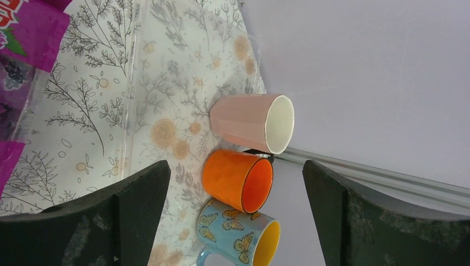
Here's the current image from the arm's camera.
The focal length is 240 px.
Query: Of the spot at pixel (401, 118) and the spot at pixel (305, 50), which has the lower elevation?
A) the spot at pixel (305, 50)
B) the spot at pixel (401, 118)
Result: A) the spot at pixel (305, 50)
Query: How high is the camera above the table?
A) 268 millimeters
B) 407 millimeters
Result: A) 268 millimeters
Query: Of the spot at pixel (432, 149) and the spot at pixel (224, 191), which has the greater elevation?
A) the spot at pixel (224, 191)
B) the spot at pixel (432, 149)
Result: B) the spot at pixel (432, 149)
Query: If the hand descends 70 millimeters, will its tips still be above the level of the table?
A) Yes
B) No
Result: A) Yes
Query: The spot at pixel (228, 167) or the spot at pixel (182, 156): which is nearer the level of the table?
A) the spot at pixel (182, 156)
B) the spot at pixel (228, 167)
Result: A) the spot at pixel (182, 156)
